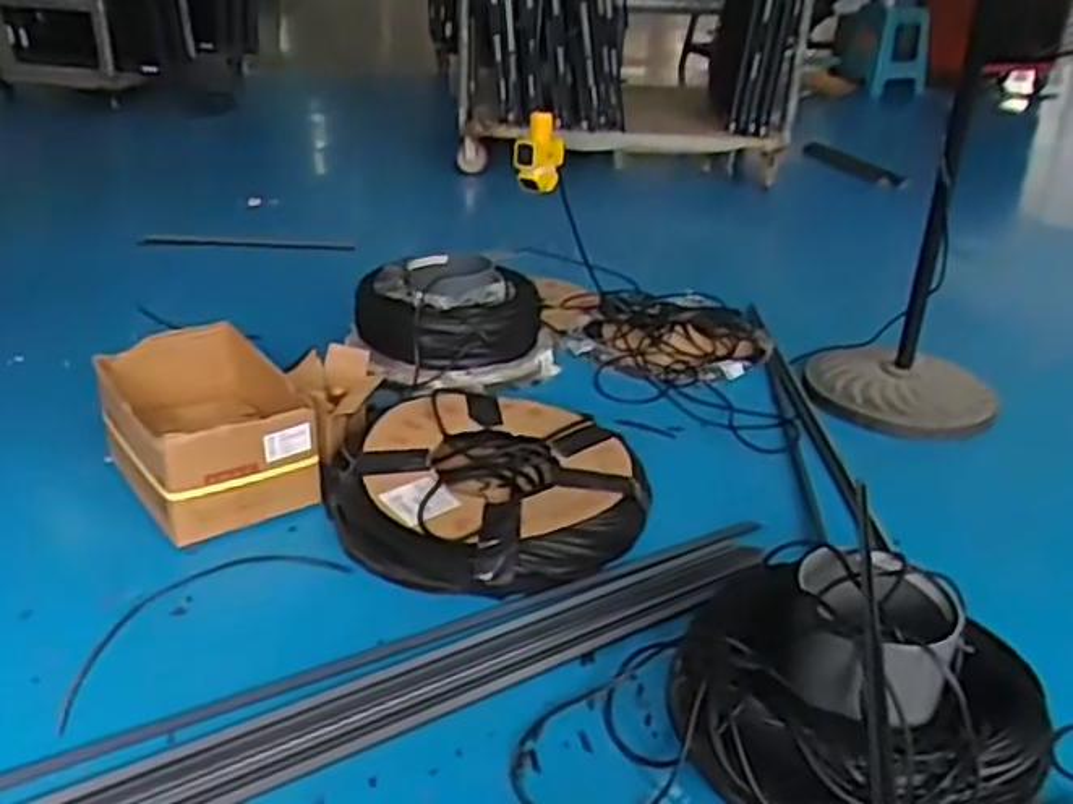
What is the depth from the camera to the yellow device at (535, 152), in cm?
145.8
